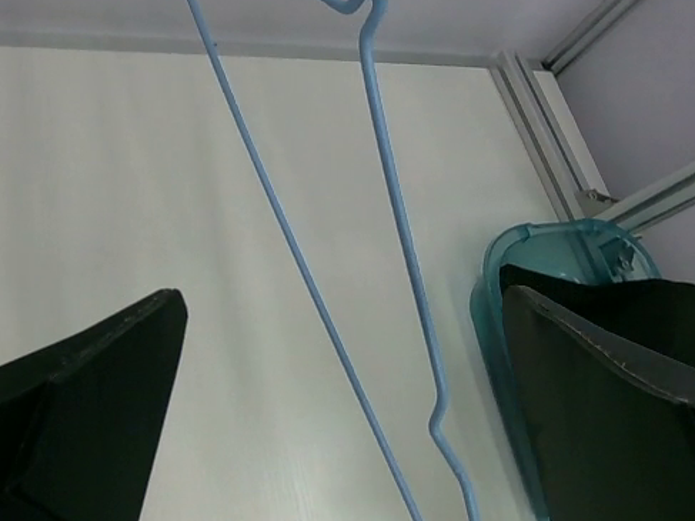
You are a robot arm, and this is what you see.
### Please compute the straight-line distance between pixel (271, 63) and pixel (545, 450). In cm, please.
62.8 cm

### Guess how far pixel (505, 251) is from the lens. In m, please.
0.598 m

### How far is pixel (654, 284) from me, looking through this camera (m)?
0.618 m

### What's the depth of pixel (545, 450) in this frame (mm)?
123 mm

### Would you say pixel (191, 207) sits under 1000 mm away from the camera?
Yes

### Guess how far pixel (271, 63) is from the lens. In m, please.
0.667 m

